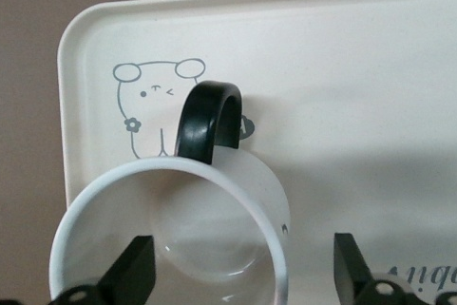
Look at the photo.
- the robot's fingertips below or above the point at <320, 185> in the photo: below
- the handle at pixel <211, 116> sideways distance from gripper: 1.3 cm left
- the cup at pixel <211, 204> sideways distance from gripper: 2.4 cm left
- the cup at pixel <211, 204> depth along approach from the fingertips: 5.7 cm
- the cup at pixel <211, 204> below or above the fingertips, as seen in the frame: above
